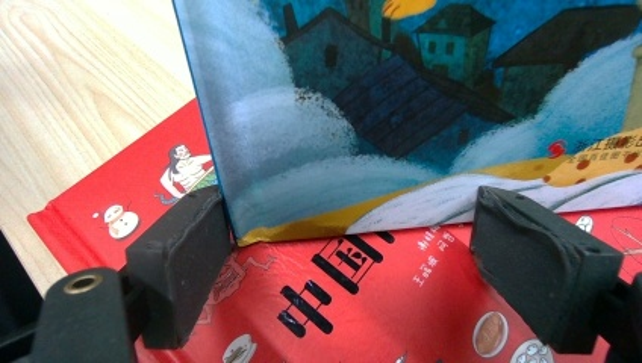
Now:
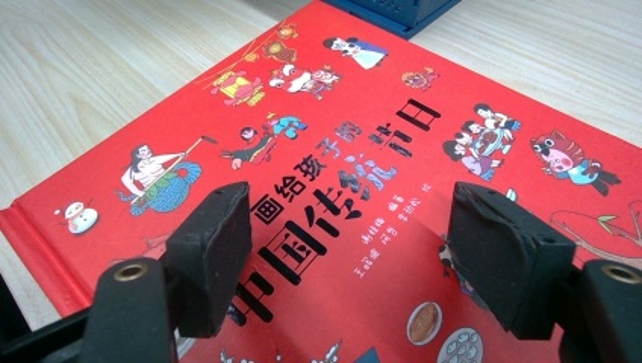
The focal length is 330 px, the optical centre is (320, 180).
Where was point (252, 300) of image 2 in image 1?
[309, 310]
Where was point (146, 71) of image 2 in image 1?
[165, 62]
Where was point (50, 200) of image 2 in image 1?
[87, 203]
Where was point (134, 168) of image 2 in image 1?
[172, 169]
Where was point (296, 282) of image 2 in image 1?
[353, 290]
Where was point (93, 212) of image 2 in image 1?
[133, 216]
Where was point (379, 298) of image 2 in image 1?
[441, 308]
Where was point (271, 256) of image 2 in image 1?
[326, 263]
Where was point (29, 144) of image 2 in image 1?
[49, 139]
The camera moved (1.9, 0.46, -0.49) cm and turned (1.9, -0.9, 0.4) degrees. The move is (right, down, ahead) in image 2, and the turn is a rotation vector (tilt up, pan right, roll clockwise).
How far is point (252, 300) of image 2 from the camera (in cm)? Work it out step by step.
Match in image 1: (309, 310)
Lens distortion: small
Corrected for the turn = (309, 310) rotated by (-1.9, 0.9, -0.4) degrees = (315, 323)
Disparity in x = 315 - 252 = 63 px
Pixels from centre = 315 - 320 = -5 px
Depth = (focal length * move right - pixels from centre * move ahead) / disparity = (330 * 1.9 - (-5) * (-0.49)) / 63 = (627 - 2.45) / 63 = 624.55 / 63 = 9.9 cm
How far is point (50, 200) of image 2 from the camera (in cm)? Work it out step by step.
Match in image 1: (87, 203)
Lens distortion: small
Corrected for the turn = (87, 203) rotated by (-1.9, 0.9, -0.4) degrees = (94, 215)
Disparity in x = 94 - 50 = 44 px
Pixels from centre = 94 - 320 = -226 px
Depth = (focal length * move right - pixels from centre * move ahead) / disparity = (330 * 1.9 - (-226) * (-0.49)) / 44 = (627 - 110.74) / 44 = 516.26 / 44 = 11.7 cm
